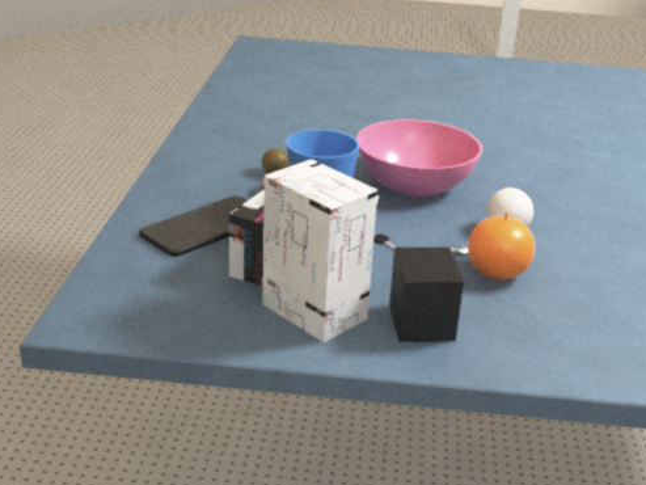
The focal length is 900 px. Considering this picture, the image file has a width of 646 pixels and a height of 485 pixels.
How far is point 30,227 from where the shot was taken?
107.59 inches

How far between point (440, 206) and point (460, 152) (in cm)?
11.3

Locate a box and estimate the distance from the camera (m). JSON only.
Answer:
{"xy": [425, 294], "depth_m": 0.909}

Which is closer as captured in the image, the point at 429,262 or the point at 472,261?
the point at 429,262

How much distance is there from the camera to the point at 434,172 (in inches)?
46.20

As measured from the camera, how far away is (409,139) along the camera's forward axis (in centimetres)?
132.2

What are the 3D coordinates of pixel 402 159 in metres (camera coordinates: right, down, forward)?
(0.117, -0.122, 1.316)

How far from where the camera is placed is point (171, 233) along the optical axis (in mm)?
1102

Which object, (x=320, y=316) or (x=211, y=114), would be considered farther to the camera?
(x=211, y=114)

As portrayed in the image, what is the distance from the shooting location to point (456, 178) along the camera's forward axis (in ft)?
3.936

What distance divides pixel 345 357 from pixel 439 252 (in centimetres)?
15.2

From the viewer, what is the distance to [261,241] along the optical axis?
0.992 m

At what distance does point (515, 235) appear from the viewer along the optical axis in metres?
1.017

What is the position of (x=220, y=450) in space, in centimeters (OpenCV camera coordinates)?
(-21.4, 43.7, 191.7)

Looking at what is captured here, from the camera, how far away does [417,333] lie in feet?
3.055

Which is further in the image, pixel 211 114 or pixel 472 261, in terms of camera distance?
pixel 211 114

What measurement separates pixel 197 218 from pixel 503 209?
0.384m

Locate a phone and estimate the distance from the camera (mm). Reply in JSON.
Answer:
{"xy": [193, 227], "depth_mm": 1119}

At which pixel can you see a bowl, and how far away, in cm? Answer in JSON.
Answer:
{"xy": [419, 152], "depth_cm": 132.0}

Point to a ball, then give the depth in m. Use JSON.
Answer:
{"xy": [511, 205], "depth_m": 1.119}

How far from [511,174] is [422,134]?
14.4 centimetres
